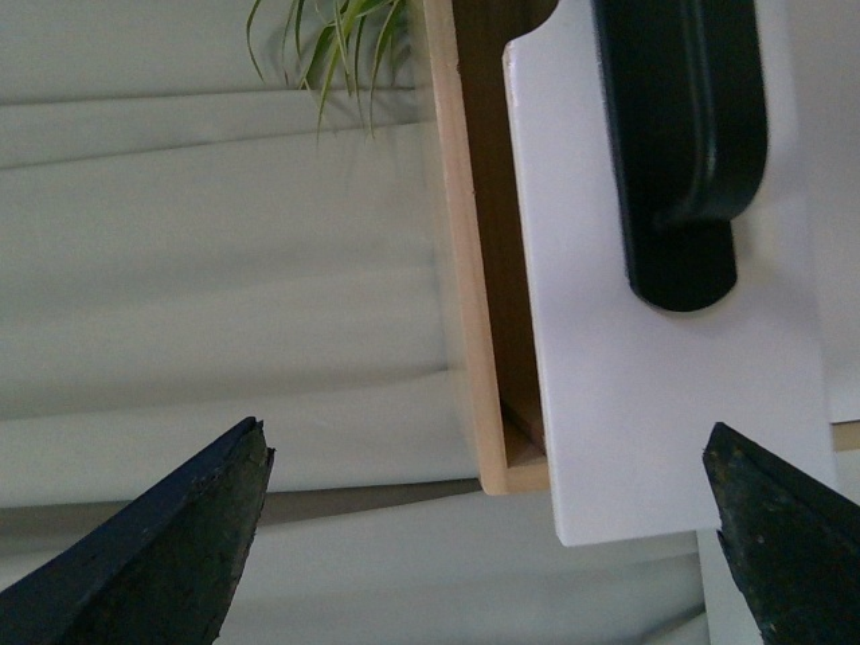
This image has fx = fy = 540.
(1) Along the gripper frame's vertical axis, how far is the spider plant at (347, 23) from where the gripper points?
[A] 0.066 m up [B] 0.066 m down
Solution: A
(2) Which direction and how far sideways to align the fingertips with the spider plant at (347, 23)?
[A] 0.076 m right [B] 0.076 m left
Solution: B
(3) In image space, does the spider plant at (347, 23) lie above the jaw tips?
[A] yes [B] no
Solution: A
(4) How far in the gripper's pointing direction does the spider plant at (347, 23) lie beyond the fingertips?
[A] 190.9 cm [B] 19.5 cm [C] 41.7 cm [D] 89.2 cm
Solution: C
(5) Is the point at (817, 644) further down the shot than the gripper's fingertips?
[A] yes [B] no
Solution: A
